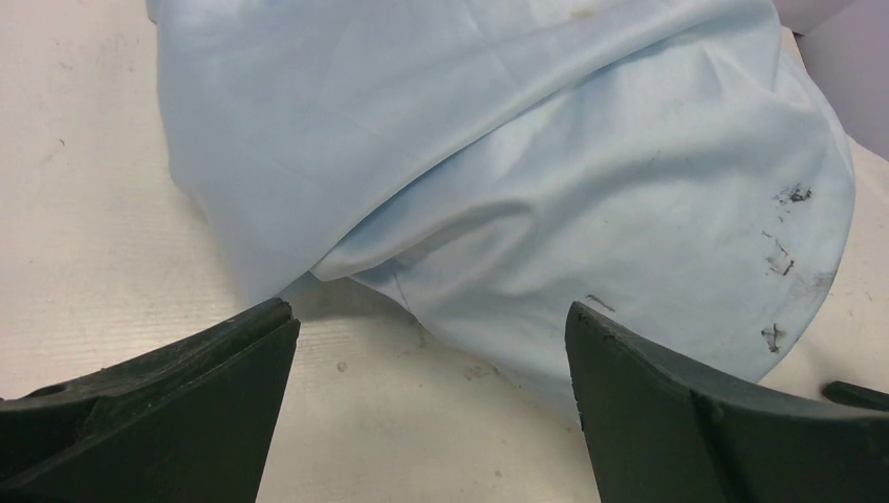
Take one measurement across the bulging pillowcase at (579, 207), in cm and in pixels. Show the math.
Physical size ≈ 36.0 cm
Edges: (201, 207), (853, 207)
Size in the image = 853 - 201 = 652 px
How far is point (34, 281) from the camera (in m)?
0.26
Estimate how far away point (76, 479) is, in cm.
6.3
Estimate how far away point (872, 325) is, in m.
0.55
